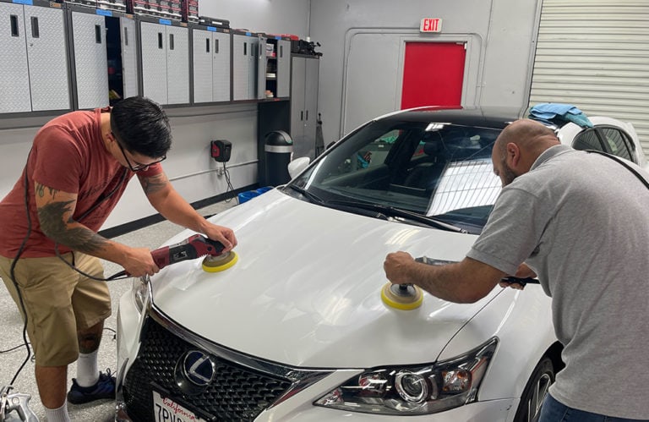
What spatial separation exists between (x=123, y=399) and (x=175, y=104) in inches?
151

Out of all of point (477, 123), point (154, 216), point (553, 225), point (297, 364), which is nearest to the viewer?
point (553, 225)

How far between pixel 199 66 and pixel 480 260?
470 cm

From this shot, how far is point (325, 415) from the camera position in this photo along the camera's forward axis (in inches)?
54.6

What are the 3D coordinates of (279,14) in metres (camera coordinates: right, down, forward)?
(-0.67, -2.93, 7.56)

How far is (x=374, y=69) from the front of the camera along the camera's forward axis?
8.09m

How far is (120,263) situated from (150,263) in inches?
4.1

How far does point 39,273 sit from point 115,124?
66 cm

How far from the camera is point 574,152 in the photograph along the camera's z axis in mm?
1307

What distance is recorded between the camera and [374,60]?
8.05 m

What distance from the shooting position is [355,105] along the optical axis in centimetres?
832

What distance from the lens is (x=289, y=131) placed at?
7.02 metres

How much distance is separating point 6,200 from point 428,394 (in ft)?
5.58

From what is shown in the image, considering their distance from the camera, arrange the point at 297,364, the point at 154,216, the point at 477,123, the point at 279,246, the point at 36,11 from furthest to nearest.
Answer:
the point at 154,216, the point at 36,11, the point at 477,123, the point at 279,246, the point at 297,364

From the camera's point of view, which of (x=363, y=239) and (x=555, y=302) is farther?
(x=363, y=239)

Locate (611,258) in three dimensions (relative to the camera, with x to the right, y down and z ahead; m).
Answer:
(0.65, 0.11, 1.16)

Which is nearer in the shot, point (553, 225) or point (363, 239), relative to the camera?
point (553, 225)

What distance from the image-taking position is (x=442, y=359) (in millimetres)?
1448

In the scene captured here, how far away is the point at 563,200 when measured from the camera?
1.19 metres

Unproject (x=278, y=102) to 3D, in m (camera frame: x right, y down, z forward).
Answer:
(-0.64, -1.50, 7.01)

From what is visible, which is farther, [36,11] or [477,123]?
[36,11]

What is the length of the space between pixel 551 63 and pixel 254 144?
4293 mm

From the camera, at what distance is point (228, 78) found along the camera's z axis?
582 centimetres
